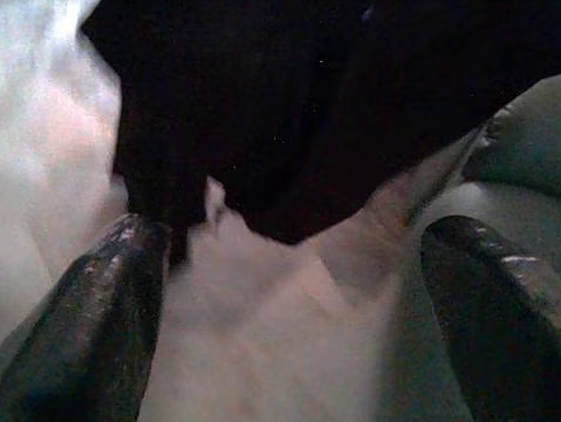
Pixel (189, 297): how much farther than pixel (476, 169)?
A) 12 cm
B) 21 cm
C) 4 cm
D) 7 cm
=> B
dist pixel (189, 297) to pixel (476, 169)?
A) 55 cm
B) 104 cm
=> A
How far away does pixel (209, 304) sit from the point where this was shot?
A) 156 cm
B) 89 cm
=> B
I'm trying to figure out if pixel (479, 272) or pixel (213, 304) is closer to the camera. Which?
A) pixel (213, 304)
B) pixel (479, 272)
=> B
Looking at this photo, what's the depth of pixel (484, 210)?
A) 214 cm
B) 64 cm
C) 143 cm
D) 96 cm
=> B
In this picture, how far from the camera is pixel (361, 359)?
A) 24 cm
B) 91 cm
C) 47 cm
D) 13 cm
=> B
